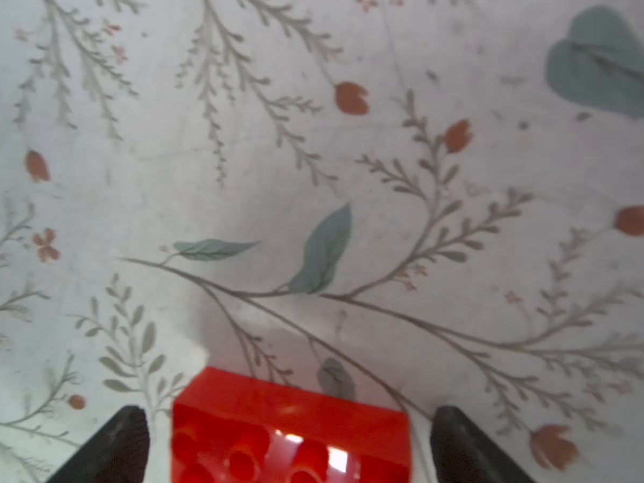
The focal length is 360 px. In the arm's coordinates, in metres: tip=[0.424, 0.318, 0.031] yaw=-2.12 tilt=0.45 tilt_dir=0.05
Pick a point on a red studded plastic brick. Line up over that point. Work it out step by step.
Red studded plastic brick: at (291, 467)
Going straight down, the gripper lands at: (290, 429)
Error right in the picture ≈ 0.002 m
Error up in the picture ≈ -0.005 m
Picture right, in the arm's axes = (cos(yaw), sin(yaw)) = (cos(-2.12), sin(-2.12)) = (-0.522, -0.853)
Picture up, in the arm's axes = (-sin(yaw), cos(yaw)) = (0.853, -0.522)
Move = error right × picture right + error up × picture up = 0.002 × (-0.522, -0.853) + (-0.005) × (0.853, -0.522) = (-0.005, 0.001) m
Target = tip + move = (0.424, 0.318) + (-0.005, 0.001) = (0.419, 0.319) m
Distance to move = √((-0.005)² + 0.001²) = 0.005 m
Lined up already (within 0.02 m)? 0.005 < 0.02, so yes
